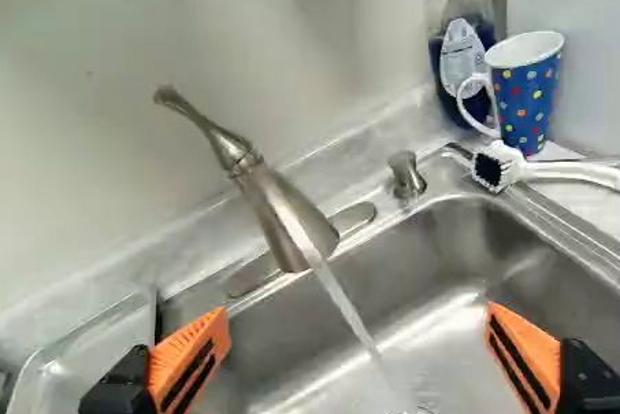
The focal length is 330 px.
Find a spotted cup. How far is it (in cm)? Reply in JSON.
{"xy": [526, 103], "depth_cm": 41.1}
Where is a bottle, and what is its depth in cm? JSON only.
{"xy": [456, 50], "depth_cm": 44.5}
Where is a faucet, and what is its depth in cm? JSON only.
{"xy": [270, 210], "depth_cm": 24.3}
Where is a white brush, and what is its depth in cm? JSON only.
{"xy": [613, 183], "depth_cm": 37.9}
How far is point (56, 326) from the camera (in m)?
0.502
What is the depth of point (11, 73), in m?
0.341
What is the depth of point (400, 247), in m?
0.503
